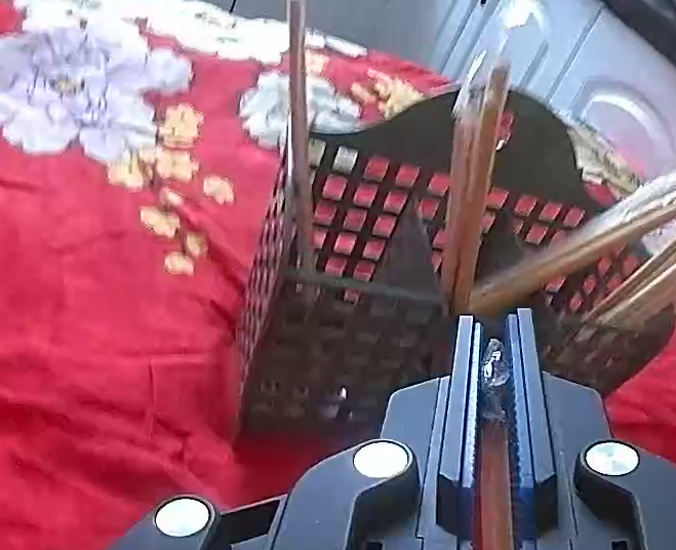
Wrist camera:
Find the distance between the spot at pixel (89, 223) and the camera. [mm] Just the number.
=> 335
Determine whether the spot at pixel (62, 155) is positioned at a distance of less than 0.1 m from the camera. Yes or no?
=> no
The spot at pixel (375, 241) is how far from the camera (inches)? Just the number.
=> 11.8
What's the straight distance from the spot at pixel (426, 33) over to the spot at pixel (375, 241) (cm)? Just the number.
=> 127.1
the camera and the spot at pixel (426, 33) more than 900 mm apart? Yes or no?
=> yes
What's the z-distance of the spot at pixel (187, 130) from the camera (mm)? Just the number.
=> 420
